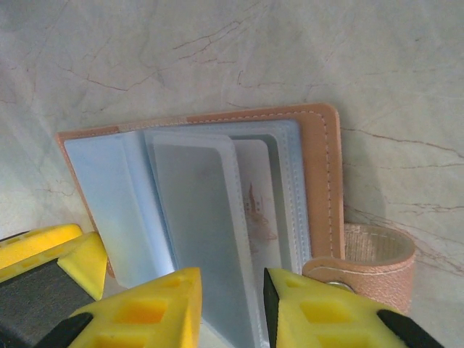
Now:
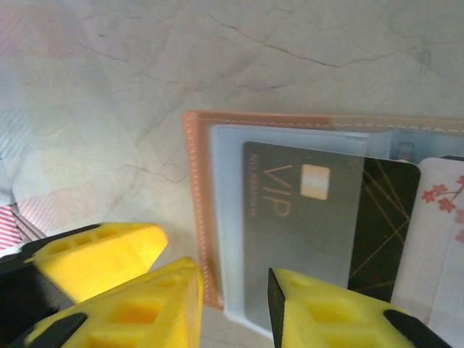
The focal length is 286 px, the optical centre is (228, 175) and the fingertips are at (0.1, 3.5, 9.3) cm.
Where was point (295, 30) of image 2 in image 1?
[100, 68]
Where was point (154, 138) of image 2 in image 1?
[48, 162]
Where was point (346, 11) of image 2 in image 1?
[119, 54]
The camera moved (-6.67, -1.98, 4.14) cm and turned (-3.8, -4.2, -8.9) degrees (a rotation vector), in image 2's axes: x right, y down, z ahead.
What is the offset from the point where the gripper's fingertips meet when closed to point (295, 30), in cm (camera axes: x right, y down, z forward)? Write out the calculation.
Same point in image 1: (100, 68)
Lens distortion: small
With the camera's turn undone = (100, 68) rotated by (3.8, 4.2, 8.9) degrees = (140, 32)
Parallax in x = 140 - 295 = -155 px
Pixels from centre = 140 - 228 = -88 px
Depth = (focal length · move right - pixels from centre · move ahead) / parallax = (286 · (-6.67) - (-88) · 4.14) / (-155) = (-1907.62 - (-364.32)) / (-155) = -1543.3 / (-155) = 10.0 cm
Right of the camera = (x - centre x) · depth / focal length = (295 - 228) · 10.0 / 286 = 2.3 cm
Down from the camera = (y - centre y) · depth / focal length = (30 - 175) · 10.0 / 286 = -5.1 cm
From the fingertips = (right, down, depth) - fingertips = (2.3, -5.1, 10.0) - (0.1, 3.5, 9.3) = (2.2, -8.6, 0.7) cm
Between the fingers? no
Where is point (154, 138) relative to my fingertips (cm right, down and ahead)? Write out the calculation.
Same point in image 1: (48, 162)
Lens distortion: small
With the camera's turn undone = (48, 162) rotated by (3.8, 4.2, 8.9) degrees = (80, 119)
Parallax in x = 80 - 154 = -74 px
Pixels from centre = 80 - 228 = -148 px
Depth = (focal length · move right - pixels from centre · move ahead) / parallax = (286 · (-6.67) - (-148) · 4.14) / (-74) = (-1907.62 - (-612.72)) / (-74) = -1294.9 / (-74) = 17.5 cm
Right of the camera = (x - centre x) · depth / focal length = (154 - 228) · 17.5 / 286 = -4.5 cm
Down from the camera = (y - centre y) · depth / focal length = (138 - 175) · 17.5 / 286 = -2.3 cm
From the fingertips = (right, down, depth) - fingertips = (-4.5, -2.3, 17.5) - (0.1, 3.5, 9.3) = (-4.6, -5.8, 8.2) cm
Between the fingers? no
